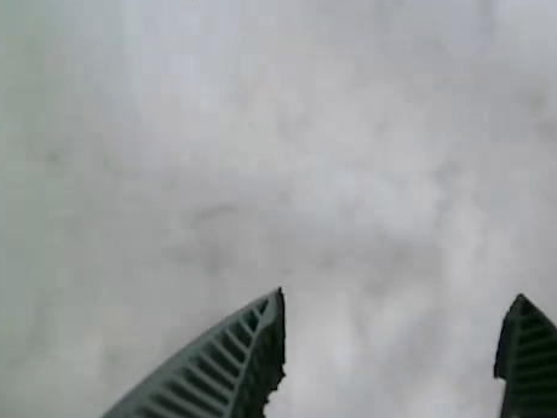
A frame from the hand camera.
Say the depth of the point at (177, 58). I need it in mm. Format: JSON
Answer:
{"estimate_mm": 132}
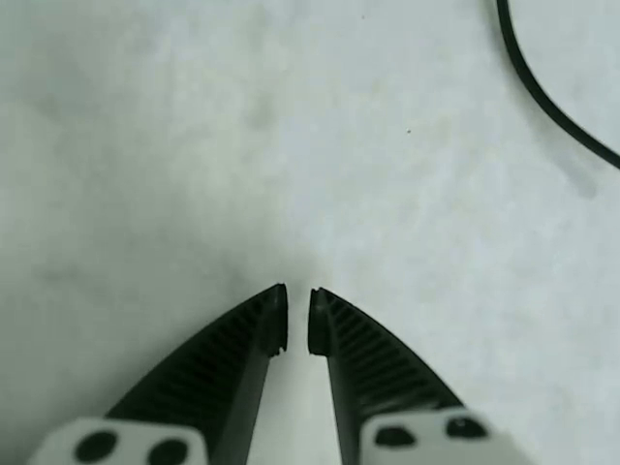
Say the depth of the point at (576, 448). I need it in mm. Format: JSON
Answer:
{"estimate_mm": 144}
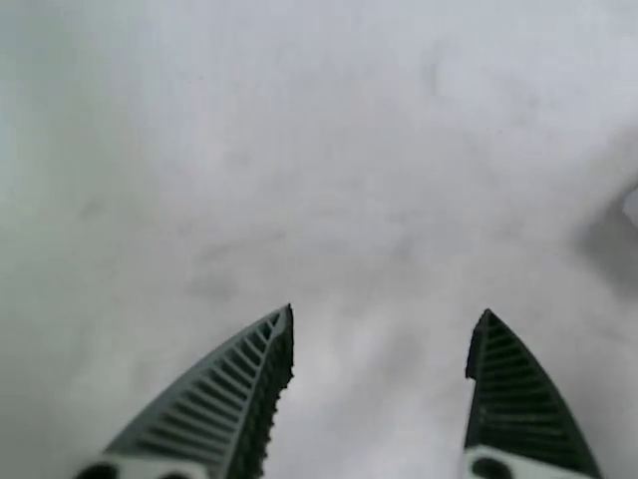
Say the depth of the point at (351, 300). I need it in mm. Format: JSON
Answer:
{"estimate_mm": 131}
